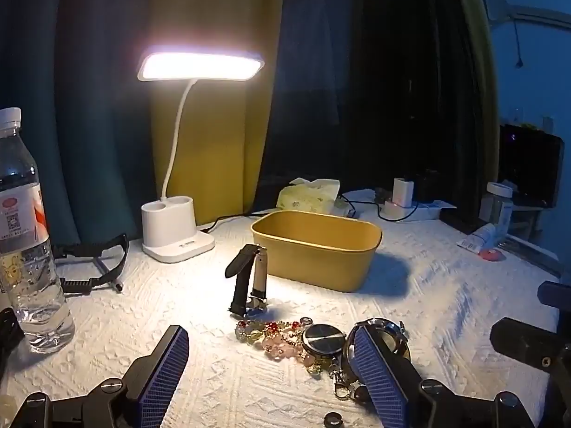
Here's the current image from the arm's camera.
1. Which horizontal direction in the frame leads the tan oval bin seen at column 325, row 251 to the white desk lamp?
left
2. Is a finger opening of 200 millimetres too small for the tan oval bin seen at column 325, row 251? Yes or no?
no
